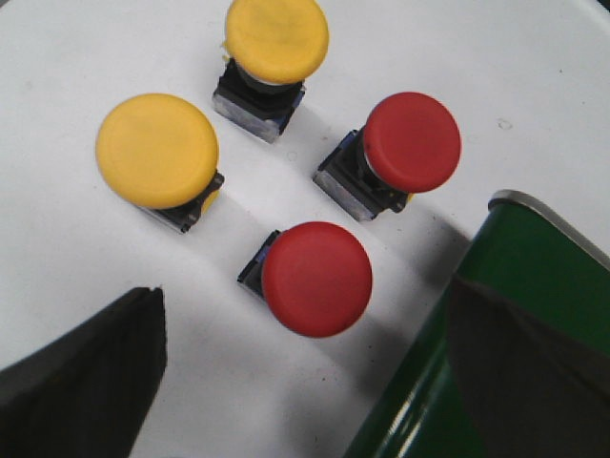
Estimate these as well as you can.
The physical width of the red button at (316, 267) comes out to 4 centimetres.
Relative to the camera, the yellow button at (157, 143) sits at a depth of 15 centimetres.
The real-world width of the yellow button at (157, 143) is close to 4 centimetres.
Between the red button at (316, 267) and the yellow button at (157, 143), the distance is 7 centimetres.
